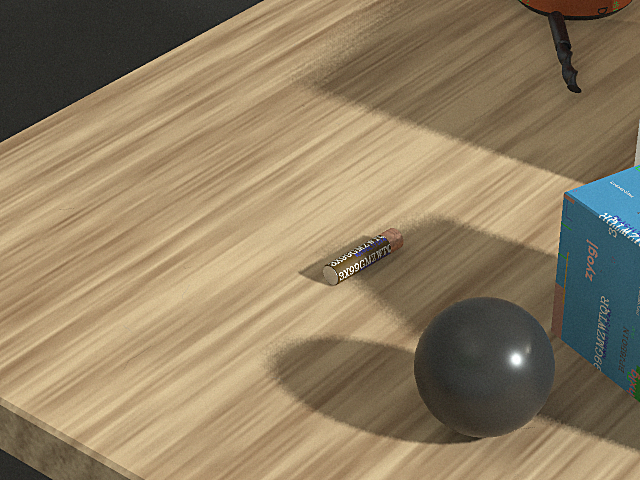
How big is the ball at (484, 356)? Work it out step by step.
True size ~ 5.6 cm
Opposite edges: (484, 297), (484, 437)
Size in the image = 437 - 297 = 140 px
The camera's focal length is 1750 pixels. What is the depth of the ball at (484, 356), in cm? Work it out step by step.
Distance from the camera = focal length * true size / size in the image = 1750 * 5.6 / 140 = 70.0 cm
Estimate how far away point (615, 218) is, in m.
0.712
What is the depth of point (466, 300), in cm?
69.9
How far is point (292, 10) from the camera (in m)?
1.034
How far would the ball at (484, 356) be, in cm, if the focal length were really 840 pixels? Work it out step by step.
Distance from the camera = focal length * true size / size in the image = 840 * 5.6 / 140 = 33.6 cm
